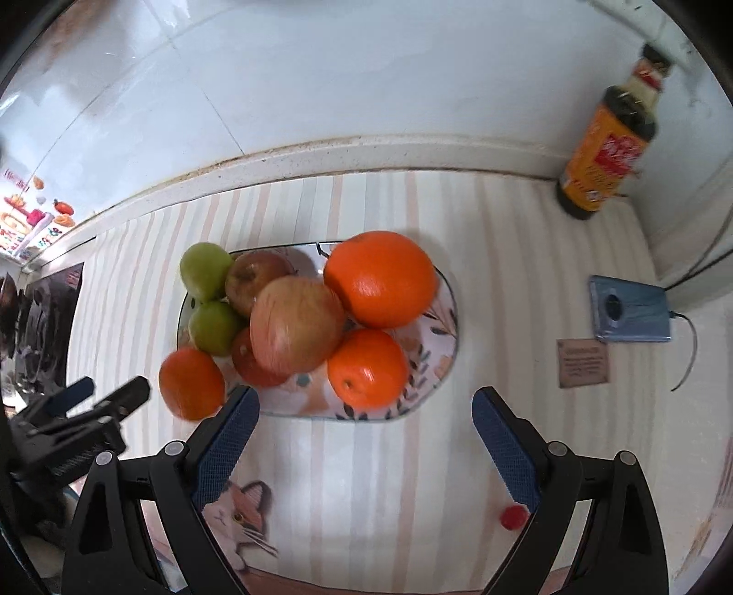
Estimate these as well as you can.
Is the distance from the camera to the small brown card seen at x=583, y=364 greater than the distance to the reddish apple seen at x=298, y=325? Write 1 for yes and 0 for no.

1

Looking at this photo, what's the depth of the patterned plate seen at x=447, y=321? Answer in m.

Roughly 0.225 m from the viewpoint.

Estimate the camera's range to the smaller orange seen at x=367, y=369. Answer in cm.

Estimated at 18.6 cm.

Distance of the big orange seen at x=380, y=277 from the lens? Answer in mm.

Approximately 186 mm.

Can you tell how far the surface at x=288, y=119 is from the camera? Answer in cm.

Estimated at 24.0 cm.

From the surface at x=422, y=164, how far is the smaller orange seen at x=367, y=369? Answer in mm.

Roughly 243 mm in a straight line.

